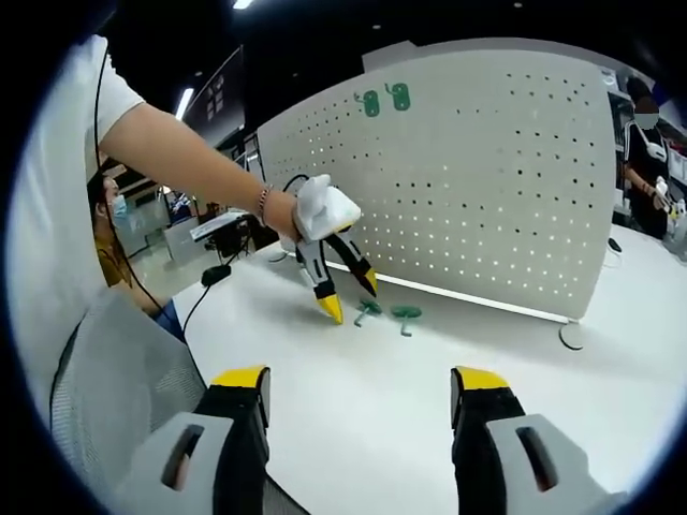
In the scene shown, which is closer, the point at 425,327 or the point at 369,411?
the point at 369,411

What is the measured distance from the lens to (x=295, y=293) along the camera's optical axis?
43.9cm

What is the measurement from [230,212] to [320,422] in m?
1.029

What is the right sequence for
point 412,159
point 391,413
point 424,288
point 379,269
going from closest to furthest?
point 391,413 < point 412,159 < point 424,288 < point 379,269

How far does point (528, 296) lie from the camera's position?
0.261 m

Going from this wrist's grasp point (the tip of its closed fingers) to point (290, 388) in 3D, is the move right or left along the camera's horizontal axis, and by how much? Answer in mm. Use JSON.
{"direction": "left", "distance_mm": 90}

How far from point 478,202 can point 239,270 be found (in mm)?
597

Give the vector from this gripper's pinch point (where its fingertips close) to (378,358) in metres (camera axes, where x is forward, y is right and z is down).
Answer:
(0.138, 0.016, 0.063)

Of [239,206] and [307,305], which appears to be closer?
[239,206]

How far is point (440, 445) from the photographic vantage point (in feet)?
0.485

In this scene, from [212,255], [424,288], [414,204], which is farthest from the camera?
[212,255]

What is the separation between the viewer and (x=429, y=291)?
37.7 centimetres

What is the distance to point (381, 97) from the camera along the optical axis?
27.2 cm

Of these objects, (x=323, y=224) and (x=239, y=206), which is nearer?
(x=323, y=224)

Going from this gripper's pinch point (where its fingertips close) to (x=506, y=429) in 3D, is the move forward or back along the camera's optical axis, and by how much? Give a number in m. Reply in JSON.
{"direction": "back", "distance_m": 0.080}

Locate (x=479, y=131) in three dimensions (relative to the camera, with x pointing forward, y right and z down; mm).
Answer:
(218, 153, -165)

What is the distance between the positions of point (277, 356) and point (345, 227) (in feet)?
0.664

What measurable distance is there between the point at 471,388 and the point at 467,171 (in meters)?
0.264

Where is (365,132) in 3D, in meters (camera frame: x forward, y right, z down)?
(0.320, 0.015, -0.210)

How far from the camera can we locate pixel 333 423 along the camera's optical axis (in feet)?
0.625

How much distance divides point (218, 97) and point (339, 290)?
0.875 metres

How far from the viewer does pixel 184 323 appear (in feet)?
1.224

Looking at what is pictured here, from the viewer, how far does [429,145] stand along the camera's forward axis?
27.0cm

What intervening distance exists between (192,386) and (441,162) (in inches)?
19.08

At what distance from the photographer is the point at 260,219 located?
1.057 ft

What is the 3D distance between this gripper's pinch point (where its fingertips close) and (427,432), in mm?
126

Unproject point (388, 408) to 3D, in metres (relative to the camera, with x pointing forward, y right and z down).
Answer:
(0.200, 0.033, 0.150)
